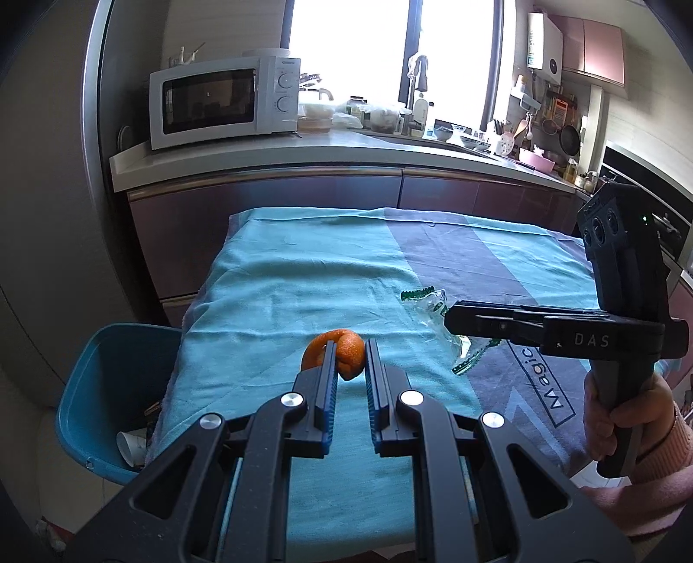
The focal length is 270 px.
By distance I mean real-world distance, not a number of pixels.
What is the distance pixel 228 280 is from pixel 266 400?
0.484 feet

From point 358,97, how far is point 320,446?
129.4 cm

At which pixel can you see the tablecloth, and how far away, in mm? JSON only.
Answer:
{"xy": [303, 277], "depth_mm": 287}

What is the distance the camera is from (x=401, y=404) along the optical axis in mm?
76

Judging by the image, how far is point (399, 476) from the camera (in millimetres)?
134

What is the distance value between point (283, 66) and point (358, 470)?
2.796 ft

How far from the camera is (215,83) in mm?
507

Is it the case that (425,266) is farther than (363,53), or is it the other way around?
(363,53)

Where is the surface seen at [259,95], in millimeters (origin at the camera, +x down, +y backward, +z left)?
(-496, -560, 241)

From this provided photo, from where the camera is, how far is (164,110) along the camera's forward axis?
49.1 centimetres

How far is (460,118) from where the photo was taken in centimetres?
137.7

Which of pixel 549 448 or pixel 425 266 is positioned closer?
pixel 549 448

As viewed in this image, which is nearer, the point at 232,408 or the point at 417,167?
the point at 232,408

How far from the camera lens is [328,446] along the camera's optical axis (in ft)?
0.228

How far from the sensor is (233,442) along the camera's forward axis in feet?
0.208

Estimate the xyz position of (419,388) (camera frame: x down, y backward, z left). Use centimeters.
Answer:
(8.3, -18.8, -5.3)

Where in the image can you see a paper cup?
(130, 442)

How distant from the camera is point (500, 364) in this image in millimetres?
212

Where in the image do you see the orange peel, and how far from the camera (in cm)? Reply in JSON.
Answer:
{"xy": [351, 349], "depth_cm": 11.3}

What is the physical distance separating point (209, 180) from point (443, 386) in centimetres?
58.0
